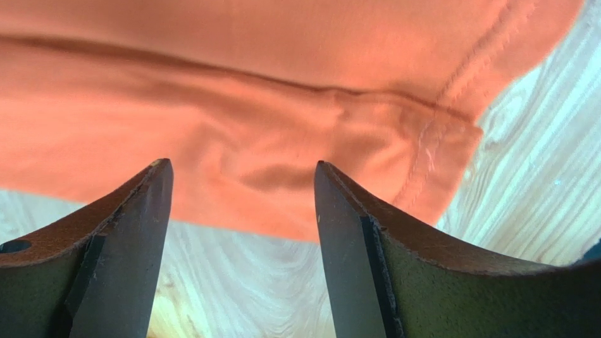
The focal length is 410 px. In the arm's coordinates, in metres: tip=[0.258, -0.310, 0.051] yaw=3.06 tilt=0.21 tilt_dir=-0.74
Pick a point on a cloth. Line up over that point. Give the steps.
Cloth: at (89, 31)
Going straight down, the gripper lands at: (261, 99)
Error right in the image: about -0.072 m
Error up in the image: about 0.027 m
Image right, in the arm's axes = (cos(yaw), sin(yaw)) = (cos(3.06), sin(3.06)) = (-0.997, 0.082)
Image up, in the arm's axes = (-sin(yaw), cos(yaw)) = (-0.082, -0.997)
Move = error right * image right + error up * image up = -0.072 * (-0.997, 0.082) + 0.027 * (-0.082, -0.997) = (0.070, -0.033) m
Goal = tip + move = (0.258, -0.310) + (0.070, -0.033) = (0.328, -0.343) m
Length of the move = sqrt(0.070^2 + (-0.033)^2) = 0.077 m
Already lined up (within 0.02 m)? 0.077 >= 0.02, so no
